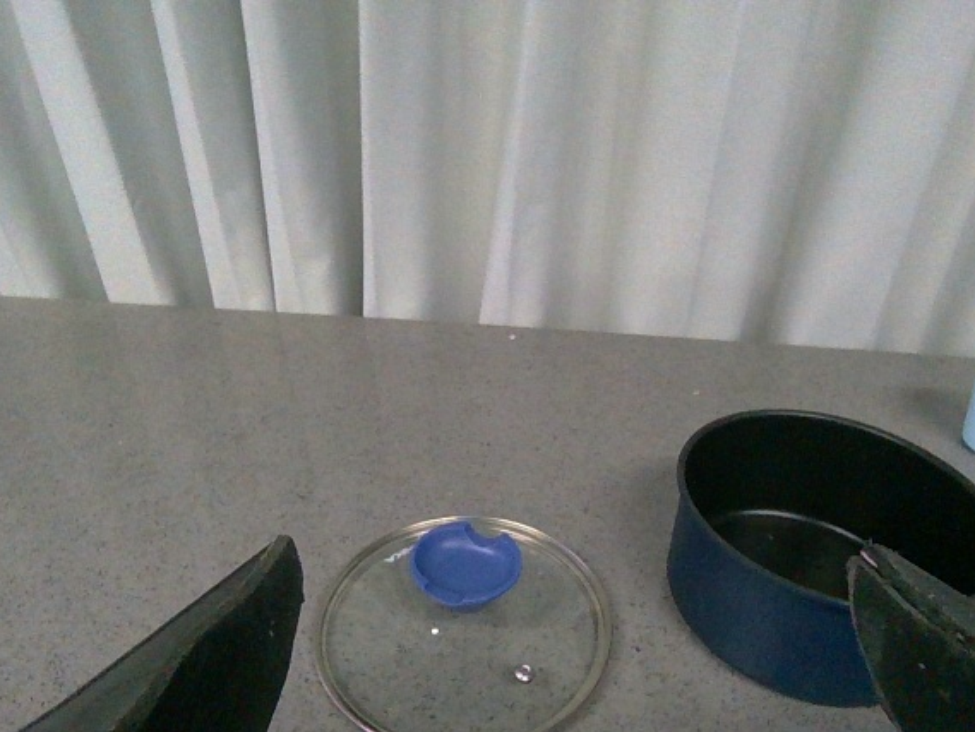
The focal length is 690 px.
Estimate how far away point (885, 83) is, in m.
0.58
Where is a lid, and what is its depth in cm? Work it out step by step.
Pixel: (463, 642)
Opposite edges: (316, 637), (610, 637)
Apparent size = 610 − 316 = 294 px
Actual size ≈ 16.6 cm
Distance = focal length × actual size / apparent size = 690 × 16.6 / 294 = 39.0 cm
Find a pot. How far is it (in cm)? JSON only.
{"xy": [787, 492], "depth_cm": 47.0}
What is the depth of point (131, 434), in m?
0.56
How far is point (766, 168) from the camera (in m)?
0.63
